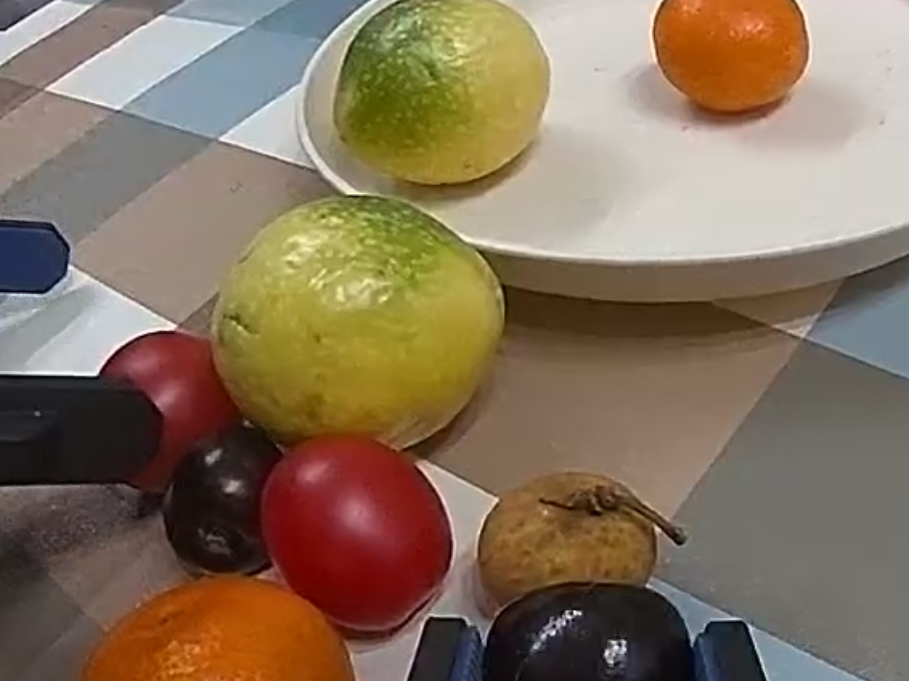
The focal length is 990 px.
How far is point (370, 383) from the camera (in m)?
0.158
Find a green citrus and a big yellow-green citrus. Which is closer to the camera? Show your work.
Green citrus: pixel (442, 87), depth ≈ 21.0 cm
Big yellow-green citrus: pixel (357, 320), depth ≈ 15.5 cm
Compare the depths: 15.5 < 21.0
Closer: big yellow-green citrus
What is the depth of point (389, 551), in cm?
14.7
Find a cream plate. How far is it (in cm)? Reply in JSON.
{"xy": [892, 143], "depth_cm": 23.8}
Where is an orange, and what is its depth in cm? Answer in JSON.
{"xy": [731, 39], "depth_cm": 23.1}
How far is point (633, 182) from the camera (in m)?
0.237
